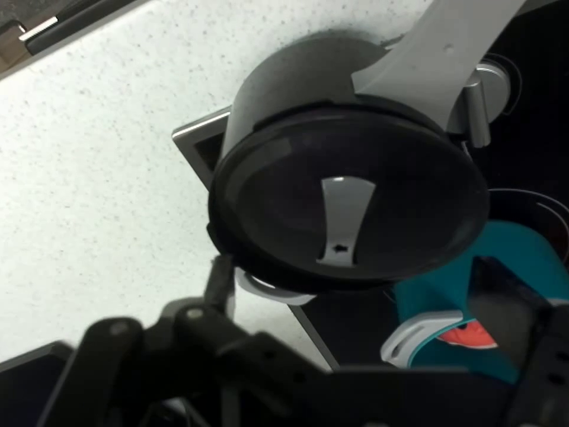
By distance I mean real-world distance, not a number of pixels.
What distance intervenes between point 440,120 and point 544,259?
0.504 ft

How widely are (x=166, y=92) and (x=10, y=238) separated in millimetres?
192

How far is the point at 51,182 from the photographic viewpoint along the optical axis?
0.294 meters

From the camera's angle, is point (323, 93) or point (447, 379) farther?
point (323, 93)

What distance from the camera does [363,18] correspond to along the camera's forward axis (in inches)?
8.63

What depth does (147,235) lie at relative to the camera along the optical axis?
328 mm

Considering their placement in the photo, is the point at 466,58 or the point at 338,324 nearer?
the point at 466,58

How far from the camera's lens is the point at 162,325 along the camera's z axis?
0.384 ft

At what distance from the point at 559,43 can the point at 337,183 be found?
15.0 centimetres

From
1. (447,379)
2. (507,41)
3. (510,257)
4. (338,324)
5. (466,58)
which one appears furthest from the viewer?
(338,324)

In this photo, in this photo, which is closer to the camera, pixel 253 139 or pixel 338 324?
pixel 253 139

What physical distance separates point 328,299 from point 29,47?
33.5 centimetres

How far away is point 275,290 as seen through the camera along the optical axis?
24.5 cm

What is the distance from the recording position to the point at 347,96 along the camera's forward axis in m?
0.158

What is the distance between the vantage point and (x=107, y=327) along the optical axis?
0.105 metres

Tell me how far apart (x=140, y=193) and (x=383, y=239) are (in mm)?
185

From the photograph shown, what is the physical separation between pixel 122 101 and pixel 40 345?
321 mm

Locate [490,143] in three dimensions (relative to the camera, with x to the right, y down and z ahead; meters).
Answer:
(0.121, -0.041, 0.262)

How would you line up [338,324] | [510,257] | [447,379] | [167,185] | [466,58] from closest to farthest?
1. [447,379]
2. [466,58]
3. [510,257]
4. [167,185]
5. [338,324]

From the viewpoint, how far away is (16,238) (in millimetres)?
333

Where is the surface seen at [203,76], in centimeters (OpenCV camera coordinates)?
(-4.5, -7.7, 24.1)

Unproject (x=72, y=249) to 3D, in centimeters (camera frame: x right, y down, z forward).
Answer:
(-16.9, 2.9, 34.0)

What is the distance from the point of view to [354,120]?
14.8cm
